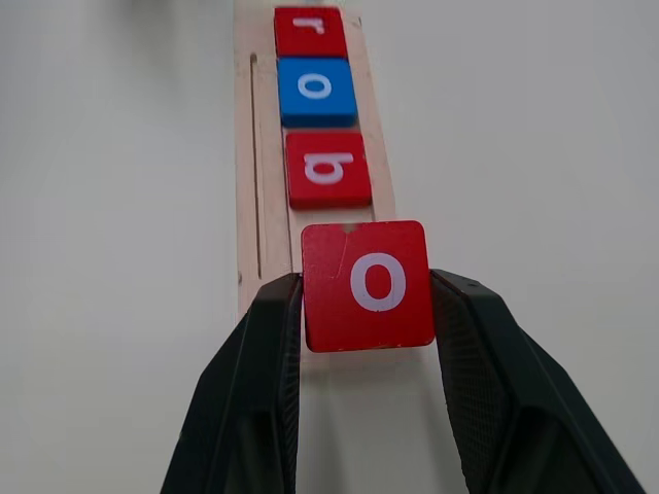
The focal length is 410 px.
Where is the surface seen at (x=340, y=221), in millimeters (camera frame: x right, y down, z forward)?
(6, -10, 159)

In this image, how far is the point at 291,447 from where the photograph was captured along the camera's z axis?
0.232ft

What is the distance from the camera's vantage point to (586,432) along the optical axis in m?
0.06

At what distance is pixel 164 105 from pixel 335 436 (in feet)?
0.51

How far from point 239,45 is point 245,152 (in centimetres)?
5.7

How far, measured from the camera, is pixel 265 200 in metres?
0.17

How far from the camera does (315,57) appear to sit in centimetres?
18.6

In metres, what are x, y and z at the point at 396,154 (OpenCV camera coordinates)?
(0.033, -0.041, 0.182)

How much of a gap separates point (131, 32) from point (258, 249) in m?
0.13

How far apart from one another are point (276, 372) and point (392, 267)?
1.73 inches

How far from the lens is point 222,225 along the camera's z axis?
0.541 feet

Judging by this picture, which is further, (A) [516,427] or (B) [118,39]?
(B) [118,39]

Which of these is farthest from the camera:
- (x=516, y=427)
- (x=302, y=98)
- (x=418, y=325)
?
(x=302, y=98)

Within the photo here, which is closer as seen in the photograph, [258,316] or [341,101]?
[258,316]

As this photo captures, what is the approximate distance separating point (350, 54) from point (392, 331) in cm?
15.2

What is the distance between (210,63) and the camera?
0.19 meters

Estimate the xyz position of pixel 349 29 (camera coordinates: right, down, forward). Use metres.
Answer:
(0.013, -0.108, 0.202)

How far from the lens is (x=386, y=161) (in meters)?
0.18

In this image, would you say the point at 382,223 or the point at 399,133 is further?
the point at 399,133

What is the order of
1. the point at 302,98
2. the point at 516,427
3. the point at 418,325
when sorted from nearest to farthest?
the point at 516,427
the point at 418,325
the point at 302,98

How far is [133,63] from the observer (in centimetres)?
18.9

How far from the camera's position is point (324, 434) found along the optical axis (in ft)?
0.43
